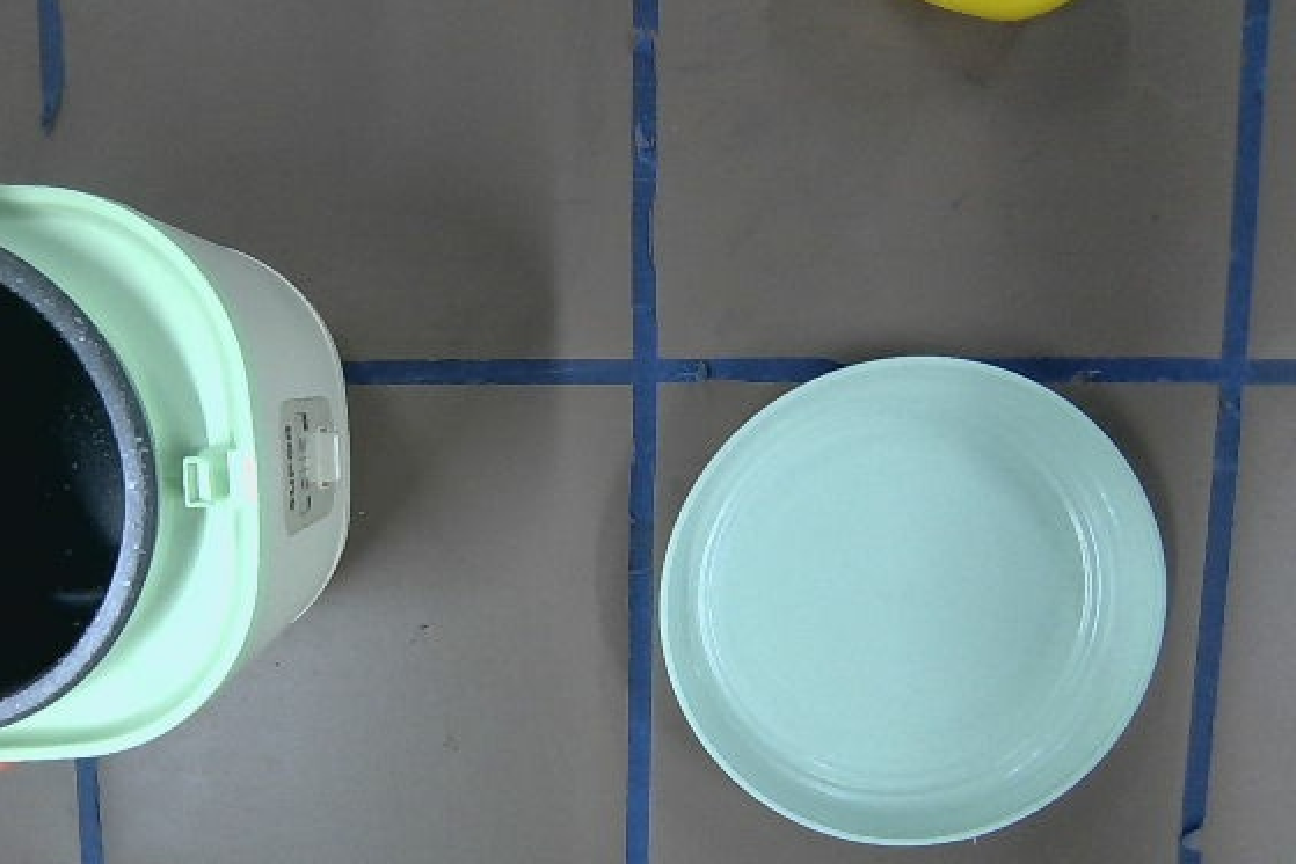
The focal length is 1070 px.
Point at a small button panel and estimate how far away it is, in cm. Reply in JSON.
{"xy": [307, 466], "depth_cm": 35.0}
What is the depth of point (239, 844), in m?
0.483
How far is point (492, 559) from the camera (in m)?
0.460
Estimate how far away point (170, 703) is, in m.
0.301
